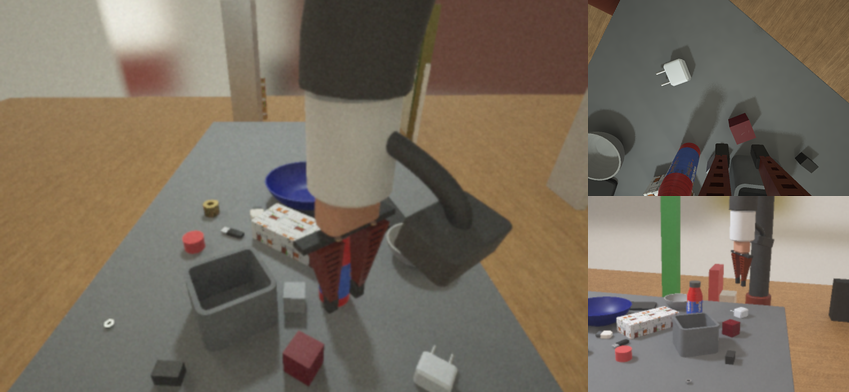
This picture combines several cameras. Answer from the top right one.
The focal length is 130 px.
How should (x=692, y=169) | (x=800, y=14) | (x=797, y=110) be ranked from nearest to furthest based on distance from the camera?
(x=692, y=169) → (x=797, y=110) → (x=800, y=14)

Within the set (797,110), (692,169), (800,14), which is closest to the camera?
(692,169)

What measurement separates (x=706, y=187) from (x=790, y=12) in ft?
4.197

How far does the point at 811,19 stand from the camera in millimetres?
986

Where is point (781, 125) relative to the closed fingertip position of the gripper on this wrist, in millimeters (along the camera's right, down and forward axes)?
(97, 9, 127)

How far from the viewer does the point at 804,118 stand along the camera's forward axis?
0.229 metres

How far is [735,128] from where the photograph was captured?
0.200 m

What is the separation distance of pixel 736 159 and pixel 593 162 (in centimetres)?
26.9

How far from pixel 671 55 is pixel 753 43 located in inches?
5.28

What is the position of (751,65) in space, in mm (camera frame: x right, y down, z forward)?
(54, -54, 210)

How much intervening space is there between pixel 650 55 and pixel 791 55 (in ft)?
0.756

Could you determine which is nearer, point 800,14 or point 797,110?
point 797,110

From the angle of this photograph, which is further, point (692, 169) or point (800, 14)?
point (800, 14)

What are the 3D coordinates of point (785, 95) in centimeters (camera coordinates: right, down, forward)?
(11.7, -0.4, 22.1)

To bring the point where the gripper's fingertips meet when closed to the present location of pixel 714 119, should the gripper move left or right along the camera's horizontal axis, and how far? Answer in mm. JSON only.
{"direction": "left", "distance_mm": 25}

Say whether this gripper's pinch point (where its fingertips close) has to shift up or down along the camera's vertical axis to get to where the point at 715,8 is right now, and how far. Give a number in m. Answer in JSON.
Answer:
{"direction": "up", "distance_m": 0.177}

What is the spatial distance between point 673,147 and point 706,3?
25.4 centimetres

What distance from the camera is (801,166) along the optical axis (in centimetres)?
25.2

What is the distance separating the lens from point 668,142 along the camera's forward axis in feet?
0.800

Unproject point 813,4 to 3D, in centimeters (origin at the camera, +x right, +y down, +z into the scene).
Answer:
(72.0, -70.5, 96.3)

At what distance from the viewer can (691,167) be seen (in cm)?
19.2

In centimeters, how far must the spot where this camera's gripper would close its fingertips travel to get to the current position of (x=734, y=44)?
16.1

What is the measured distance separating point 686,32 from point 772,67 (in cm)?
15.0

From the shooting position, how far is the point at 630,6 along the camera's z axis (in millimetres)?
193

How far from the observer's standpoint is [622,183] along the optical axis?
26.7 cm

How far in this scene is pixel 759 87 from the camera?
0.716 feet

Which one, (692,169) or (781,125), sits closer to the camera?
(692,169)
